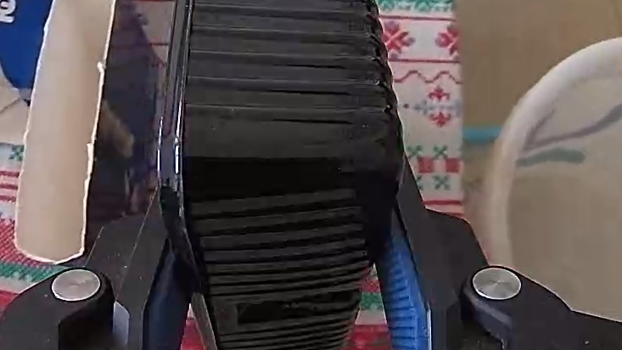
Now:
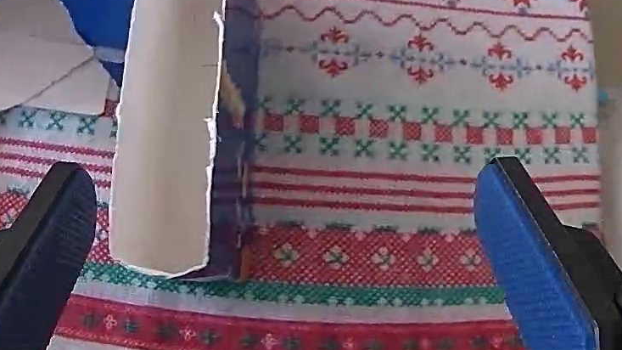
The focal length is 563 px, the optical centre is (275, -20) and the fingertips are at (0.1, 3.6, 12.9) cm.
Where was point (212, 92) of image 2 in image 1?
[92, 125]
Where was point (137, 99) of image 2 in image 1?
[40, 133]
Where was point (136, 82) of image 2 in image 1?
[39, 119]
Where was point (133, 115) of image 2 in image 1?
[36, 145]
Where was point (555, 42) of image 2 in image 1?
[423, 84]
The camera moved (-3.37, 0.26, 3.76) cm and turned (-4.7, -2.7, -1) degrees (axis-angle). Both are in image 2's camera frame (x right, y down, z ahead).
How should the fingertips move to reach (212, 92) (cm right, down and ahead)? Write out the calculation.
Same point in image 1: (92, 125)
Lens distortion: too large to triangulate
Depth: about 12.8 cm
Right of the camera = (x - centre x) * depth / focal length = (212 - 275) * 12.8 / 563 = -1.4 cm
Down from the camera = (y - centre y) * depth / focal length = (92 - (-20)) * 12.8 / 563 = 2.5 cm
Offset = (right, down, depth) - fingertips = (-1.4, 2.5, 12.8) - (0.1, 3.6, 12.9) = (-1.5, -1.1, -0.1) cm
Between the fingers? maybe
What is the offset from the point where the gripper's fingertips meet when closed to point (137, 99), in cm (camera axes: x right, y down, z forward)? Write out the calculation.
Same point in image 1: (40, 133)
Lens distortion: too large to triangulate
Depth: about 12.6 cm
Right of the camera: about -3.2 cm
Down from the camera: about 2.8 cm
Offset = (right, down, depth) - fingertips = (-3.2, 2.8, 12.6) - (0.1, 3.6, 12.9) = (-3.3, -0.8, -0.3) cm
Between the fingers? maybe
